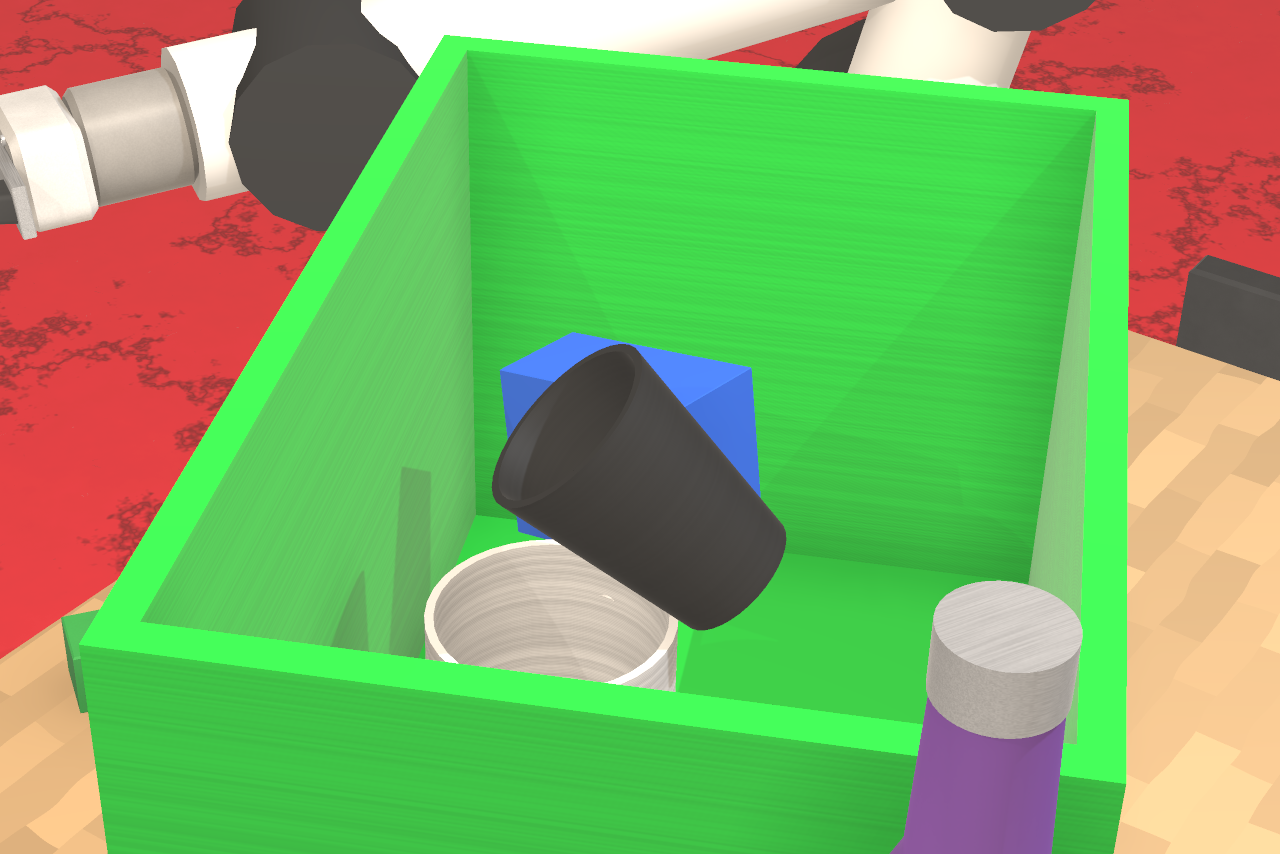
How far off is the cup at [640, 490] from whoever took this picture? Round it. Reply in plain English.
From the viewpoint of this photo, the cup at [640, 490] is 0.7 m away.
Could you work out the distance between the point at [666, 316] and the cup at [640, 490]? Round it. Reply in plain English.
The vector from the point at [666, 316] to the cup at [640, 490] has a length of 0.2 m.
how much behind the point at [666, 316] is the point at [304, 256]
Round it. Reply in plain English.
How much farther the point at [304, 256] is than the point at [666, 316] from the camera: 1.9 m.
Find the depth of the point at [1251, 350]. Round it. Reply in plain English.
Measured from the camera, the point at [1251, 350] is 2.2 m away.
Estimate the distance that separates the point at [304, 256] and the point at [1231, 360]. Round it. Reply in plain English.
The segment joining the point at [304, 256] and the point at [1231, 360] has a length of 1.2 m.
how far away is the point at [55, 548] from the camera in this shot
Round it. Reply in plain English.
Looking through the camera, the point at [55, 548] is about 2.3 m away.
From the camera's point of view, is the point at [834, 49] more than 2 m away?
no
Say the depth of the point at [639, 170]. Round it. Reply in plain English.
The point at [639, 170] appears at a camera distance of 0.9 m.
